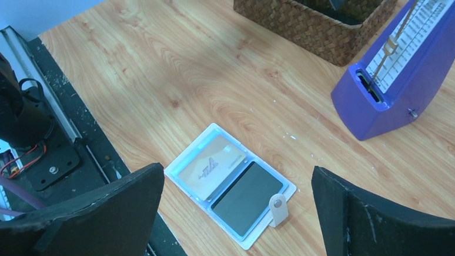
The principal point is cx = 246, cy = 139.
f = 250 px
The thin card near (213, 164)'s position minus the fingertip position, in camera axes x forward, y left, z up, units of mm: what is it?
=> (202, 40, -16)
